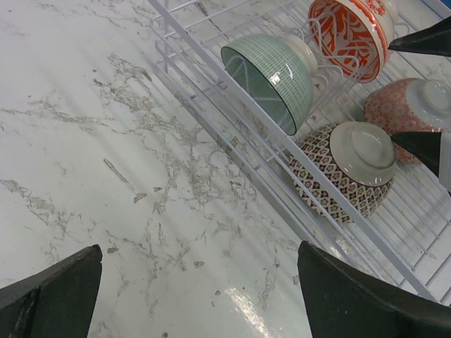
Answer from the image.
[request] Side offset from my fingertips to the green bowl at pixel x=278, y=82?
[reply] right by 2.6 in
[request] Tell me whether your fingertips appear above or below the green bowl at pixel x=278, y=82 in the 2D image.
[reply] below
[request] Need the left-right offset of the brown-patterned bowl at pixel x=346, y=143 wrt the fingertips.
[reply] right by 5.5 in
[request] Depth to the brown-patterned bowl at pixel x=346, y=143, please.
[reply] ~12.8 in
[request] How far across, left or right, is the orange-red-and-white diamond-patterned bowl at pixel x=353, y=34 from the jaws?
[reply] right by 7.5 in
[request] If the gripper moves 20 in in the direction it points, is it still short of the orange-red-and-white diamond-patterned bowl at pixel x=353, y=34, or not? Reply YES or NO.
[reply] NO
